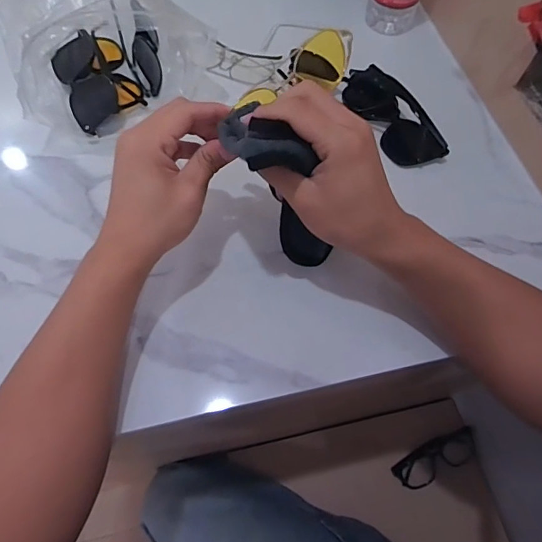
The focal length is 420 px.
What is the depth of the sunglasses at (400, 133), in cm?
46.6
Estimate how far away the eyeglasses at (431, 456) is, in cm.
68.4
